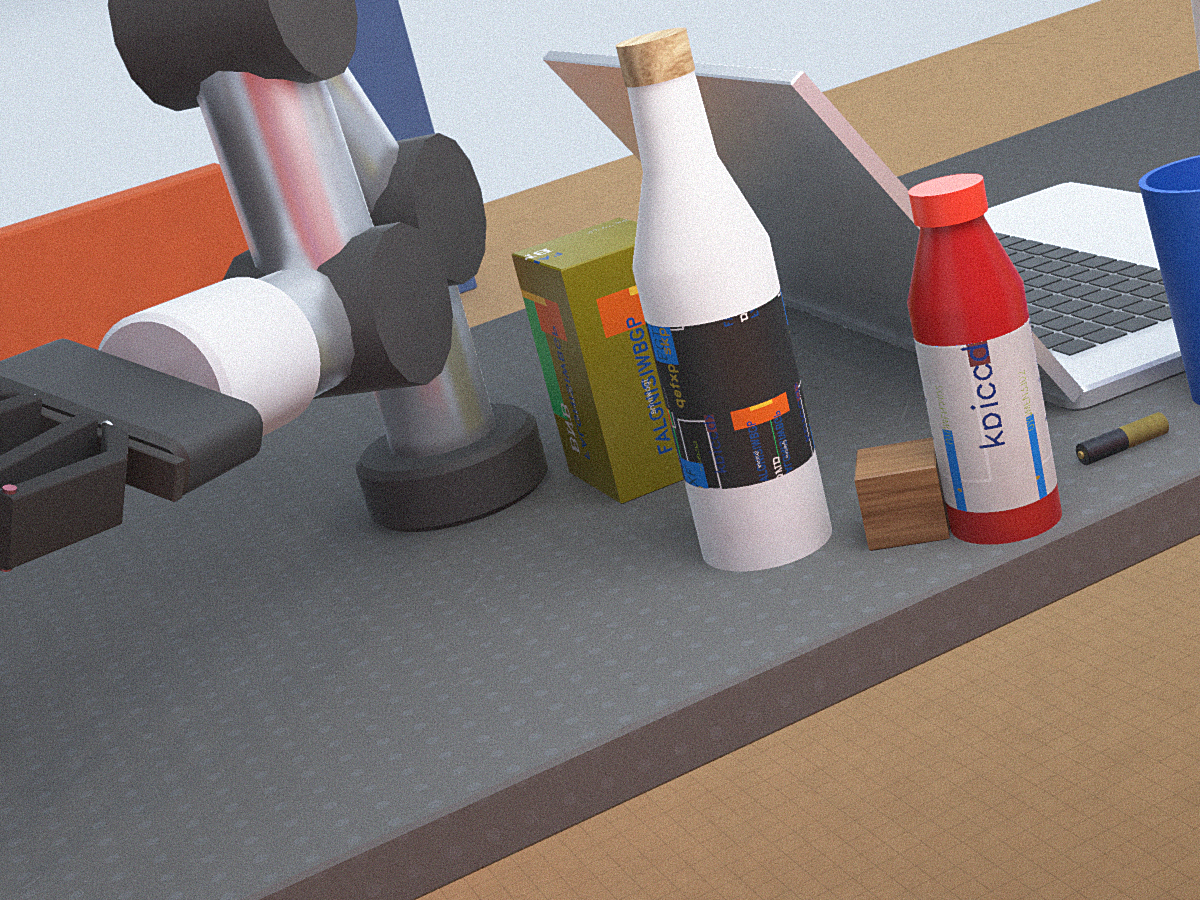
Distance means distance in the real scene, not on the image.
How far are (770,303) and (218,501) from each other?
44.2 centimetres

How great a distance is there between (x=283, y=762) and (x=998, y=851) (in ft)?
3.691

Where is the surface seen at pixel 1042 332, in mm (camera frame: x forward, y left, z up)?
(929, -236, 63)

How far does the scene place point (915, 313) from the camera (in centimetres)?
71.2

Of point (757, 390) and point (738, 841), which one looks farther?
point (738, 841)

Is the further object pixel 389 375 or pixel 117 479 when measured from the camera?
pixel 389 375

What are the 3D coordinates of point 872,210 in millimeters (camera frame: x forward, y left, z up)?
(821, -128, 113)

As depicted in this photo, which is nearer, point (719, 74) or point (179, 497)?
point (179, 497)

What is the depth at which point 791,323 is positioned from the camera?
1104mm

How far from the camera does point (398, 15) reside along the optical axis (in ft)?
13.818

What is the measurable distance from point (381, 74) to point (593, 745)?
3749mm

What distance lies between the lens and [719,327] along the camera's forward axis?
72.7cm

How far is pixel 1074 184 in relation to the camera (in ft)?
3.964

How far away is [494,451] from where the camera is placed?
2.962 feet

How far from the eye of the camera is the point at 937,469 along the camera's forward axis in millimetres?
744

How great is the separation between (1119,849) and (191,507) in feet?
3.258

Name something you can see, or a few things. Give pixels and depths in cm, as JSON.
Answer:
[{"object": "block", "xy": [901, 494], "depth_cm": 74.2}, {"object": "battery", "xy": [1122, 438], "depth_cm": 78.4}]

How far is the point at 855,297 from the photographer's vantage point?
0.990m
